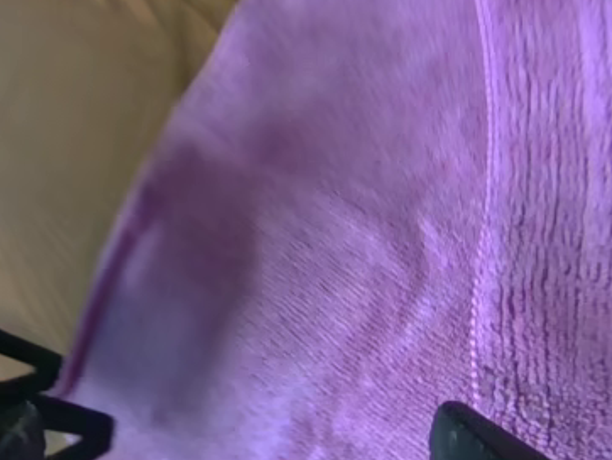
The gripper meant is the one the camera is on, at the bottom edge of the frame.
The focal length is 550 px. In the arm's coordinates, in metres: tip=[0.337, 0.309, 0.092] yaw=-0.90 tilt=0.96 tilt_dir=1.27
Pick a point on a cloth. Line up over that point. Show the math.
Cloth: at (450, 212)
Spot straight below the gripper: (431, 437)
Error right in the picture ≈ 0.015 m
Error up in the picture ≈ 0.070 m
Picture right, in the arm's axes = (cos(yaw), sin(yaw)) = (cos(-0.90), sin(-0.90)) = (0.622, -0.783)
Picture up, in the arm's axes = (-sin(yaw), cos(yaw)) = (0.783, 0.622)
Move = error right · picture right + error up · picture up = 0.015 · (0.622, -0.783) + 0.070 · (0.783, 0.622) = (0.064, 0.032) m
Goal = tip + move = (0.337, 0.309) + (0.064, 0.032) = (0.401, 0.341) m
Distance to move = √(0.064² + 0.032²) = 0.072 m
Lined up already (within 0.02 m)? 0.072 ≥ 0.02, so no
